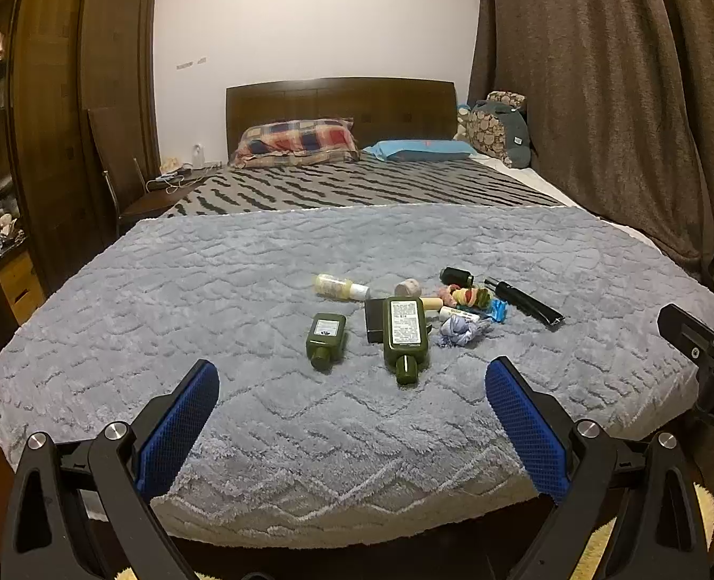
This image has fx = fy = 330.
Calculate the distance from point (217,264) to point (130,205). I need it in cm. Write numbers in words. One hundred twenty-eight centimetres.
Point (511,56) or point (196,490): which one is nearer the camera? Point (196,490).
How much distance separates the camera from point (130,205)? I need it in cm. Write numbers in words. One hundred thirty-nine centimetres.
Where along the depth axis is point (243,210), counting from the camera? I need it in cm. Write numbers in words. One hundred centimetres.
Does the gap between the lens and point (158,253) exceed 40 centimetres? Yes.
